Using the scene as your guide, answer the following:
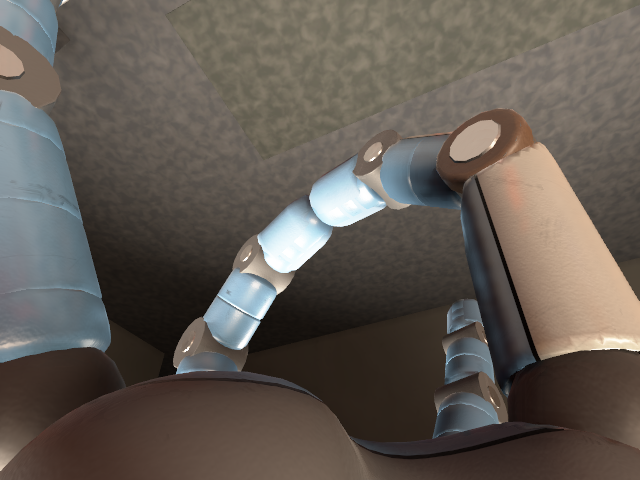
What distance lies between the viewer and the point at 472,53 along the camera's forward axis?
140.9cm

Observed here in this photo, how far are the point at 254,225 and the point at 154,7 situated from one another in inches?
41.24

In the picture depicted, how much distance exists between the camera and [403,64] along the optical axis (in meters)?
1.434

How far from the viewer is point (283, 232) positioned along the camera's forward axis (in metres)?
0.149

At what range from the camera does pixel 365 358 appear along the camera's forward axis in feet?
8.594

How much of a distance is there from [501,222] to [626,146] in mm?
2160

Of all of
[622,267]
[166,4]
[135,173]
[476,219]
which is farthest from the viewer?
[622,267]

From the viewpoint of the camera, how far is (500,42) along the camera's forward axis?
1.383 meters

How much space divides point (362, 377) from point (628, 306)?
265.6 centimetres

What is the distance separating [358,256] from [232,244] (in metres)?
0.722

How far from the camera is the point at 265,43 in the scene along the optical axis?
4.503ft

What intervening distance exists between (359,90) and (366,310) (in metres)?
1.575

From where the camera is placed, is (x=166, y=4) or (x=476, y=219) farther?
(x=166, y=4)

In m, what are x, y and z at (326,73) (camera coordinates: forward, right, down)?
(1.454, 0.025, -0.631)

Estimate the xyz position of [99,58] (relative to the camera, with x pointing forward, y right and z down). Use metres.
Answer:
(1.405, -0.808, -0.665)

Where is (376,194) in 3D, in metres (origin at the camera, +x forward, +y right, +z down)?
(0.131, 0.019, -0.016)

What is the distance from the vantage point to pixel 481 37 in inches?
53.93

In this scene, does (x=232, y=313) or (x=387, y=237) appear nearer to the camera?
(x=232, y=313)

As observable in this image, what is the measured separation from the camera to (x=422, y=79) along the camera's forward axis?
147.7 cm

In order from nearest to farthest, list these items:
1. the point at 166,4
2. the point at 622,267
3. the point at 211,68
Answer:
the point at 166,4 < the point at 211,68 < the point at 622,267

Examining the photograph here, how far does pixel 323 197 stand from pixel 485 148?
0.065 metres

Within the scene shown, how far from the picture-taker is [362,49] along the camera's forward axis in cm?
139.3

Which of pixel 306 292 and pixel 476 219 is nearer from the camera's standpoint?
pixel 476 219
